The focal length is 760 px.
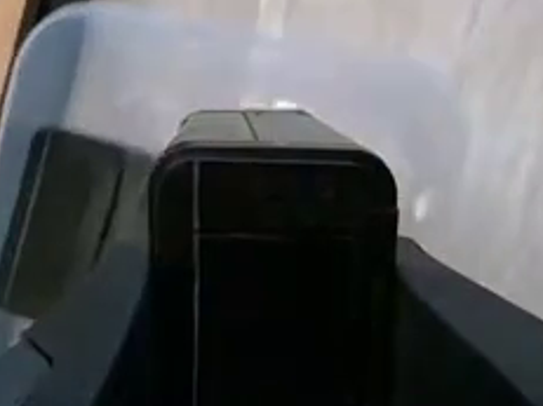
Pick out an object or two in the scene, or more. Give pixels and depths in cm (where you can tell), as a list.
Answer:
- black boxy spice container [271,306]: 9.4 cm
- clear tray [69,106]

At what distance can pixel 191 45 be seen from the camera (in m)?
0.310

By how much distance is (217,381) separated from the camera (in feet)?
0.312

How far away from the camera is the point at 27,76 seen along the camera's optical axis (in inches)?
9.07

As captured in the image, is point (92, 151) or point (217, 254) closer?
point (217, 254)

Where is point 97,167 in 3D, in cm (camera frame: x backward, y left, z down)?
(-22.2, 5.2, -1.1)

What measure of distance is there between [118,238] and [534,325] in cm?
16.3

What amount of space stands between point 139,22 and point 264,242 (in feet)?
0.785

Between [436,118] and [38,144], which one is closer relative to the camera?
[38,144]

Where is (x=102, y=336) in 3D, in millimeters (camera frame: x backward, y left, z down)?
(-74, 17, 13)

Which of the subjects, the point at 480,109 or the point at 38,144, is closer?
the point at 38,144

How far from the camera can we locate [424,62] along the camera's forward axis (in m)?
0.301

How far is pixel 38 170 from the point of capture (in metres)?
0.223

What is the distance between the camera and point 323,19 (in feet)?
1.001

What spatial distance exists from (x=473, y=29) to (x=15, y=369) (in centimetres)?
26.6

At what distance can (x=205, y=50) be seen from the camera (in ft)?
1.014

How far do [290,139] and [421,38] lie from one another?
21.8cm

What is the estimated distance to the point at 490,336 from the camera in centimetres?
7.7
